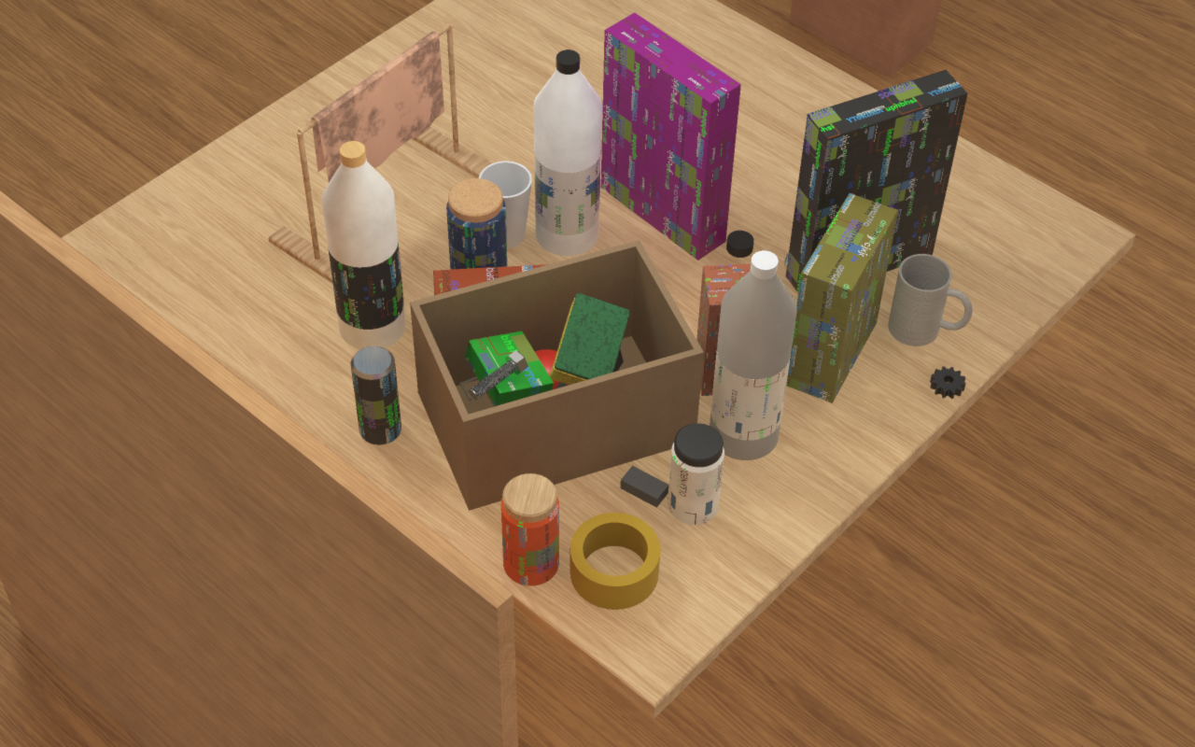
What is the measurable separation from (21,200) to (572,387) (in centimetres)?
184.6

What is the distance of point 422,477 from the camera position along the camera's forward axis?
227.4 centimetres

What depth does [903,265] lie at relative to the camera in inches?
93.89

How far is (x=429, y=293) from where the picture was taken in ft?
8.126

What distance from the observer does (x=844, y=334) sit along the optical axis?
7.422ft

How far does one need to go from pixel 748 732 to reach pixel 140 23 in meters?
2.089

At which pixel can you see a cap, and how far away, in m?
(739, 244), 2.523 m

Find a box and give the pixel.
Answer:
[840, 297]

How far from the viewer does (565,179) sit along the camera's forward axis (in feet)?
7.935

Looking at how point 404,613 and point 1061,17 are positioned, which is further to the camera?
point 1061,17

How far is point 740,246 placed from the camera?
8.271 ft

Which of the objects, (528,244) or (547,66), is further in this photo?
(547,66)

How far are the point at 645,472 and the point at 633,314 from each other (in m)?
0.237

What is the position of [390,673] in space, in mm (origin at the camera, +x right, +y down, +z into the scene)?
(-208, 302, 1862)

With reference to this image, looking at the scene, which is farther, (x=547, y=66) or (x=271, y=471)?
(x=547, y=66)

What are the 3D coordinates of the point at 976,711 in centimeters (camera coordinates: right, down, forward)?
(59.1, 52.8, 288.7)

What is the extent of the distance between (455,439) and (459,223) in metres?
0.329

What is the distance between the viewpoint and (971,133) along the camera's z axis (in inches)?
148.28

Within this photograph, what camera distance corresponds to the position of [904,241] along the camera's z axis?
248.3 centimetres
